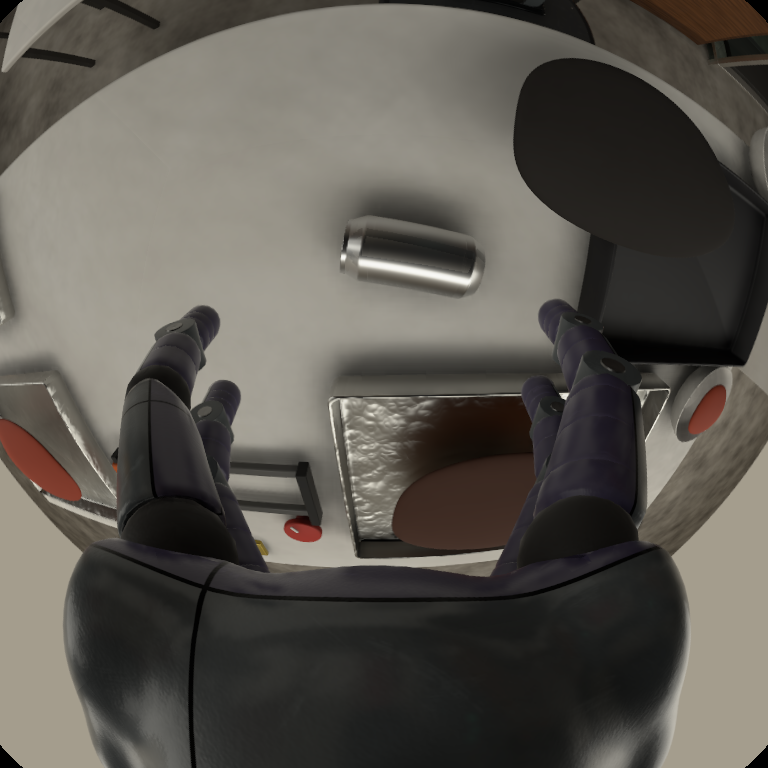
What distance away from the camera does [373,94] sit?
20.2 cm

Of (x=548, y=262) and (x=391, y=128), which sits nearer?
(x=391, y=128)

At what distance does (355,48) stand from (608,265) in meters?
0.32

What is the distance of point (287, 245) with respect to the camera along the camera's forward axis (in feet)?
0.93

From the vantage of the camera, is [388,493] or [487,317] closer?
[487,317]

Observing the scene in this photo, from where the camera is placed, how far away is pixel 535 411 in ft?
0.47

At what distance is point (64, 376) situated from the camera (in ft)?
1.19

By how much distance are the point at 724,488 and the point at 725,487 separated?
19 millimetres

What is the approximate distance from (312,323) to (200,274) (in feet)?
0.46

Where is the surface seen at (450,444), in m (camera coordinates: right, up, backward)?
(0.091, -0.083, -0.422)

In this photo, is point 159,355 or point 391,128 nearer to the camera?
point 159,355

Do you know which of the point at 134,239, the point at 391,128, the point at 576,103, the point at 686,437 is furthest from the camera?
the point at 686,437

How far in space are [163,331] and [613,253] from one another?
1.158ft

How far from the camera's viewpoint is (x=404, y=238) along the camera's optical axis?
0.23m

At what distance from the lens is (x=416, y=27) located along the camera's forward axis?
158 millimetres

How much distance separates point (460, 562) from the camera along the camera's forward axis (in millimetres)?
649

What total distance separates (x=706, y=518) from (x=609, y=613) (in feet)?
18.21

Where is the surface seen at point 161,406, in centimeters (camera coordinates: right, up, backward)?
(-5.4, -0.6, -6.5)

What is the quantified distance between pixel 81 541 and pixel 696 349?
20.174 feet

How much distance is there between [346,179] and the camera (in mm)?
250

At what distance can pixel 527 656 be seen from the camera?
0.02 metres

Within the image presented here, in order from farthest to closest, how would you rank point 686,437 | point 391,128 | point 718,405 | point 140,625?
point 686,437 > point 718,405 > point 391,128 > point 140,625

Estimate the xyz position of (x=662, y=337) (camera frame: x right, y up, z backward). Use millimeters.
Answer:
(396, 66, -326)
